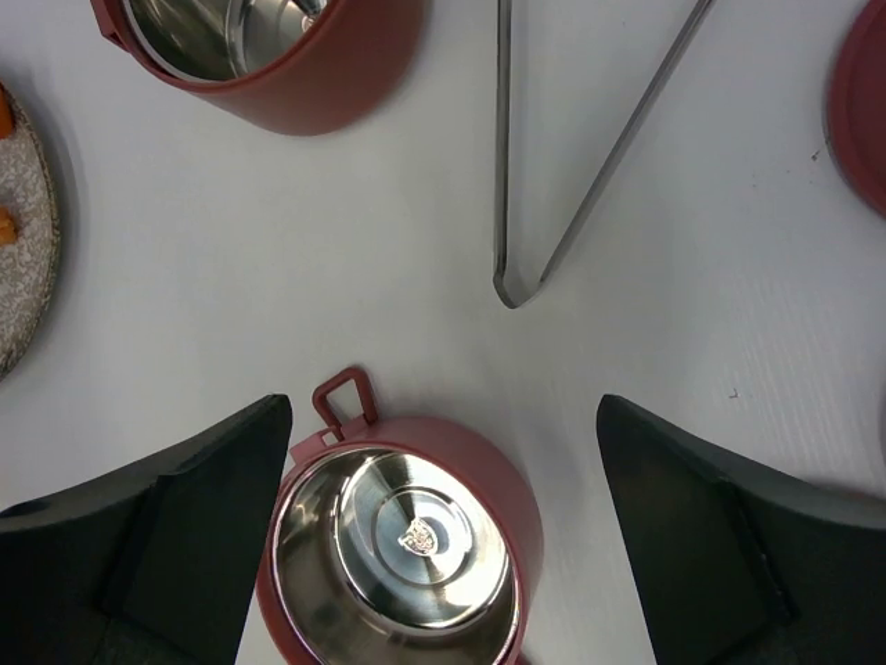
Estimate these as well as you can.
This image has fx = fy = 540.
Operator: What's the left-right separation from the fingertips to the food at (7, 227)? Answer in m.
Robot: left by 0.318
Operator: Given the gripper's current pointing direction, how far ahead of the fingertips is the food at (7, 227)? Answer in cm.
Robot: 23.2
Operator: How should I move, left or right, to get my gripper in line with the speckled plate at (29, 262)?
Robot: left
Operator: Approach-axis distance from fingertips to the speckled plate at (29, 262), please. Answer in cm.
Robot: 22.0
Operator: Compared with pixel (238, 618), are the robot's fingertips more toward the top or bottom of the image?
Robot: top
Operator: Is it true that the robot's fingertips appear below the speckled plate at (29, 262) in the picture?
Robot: yes
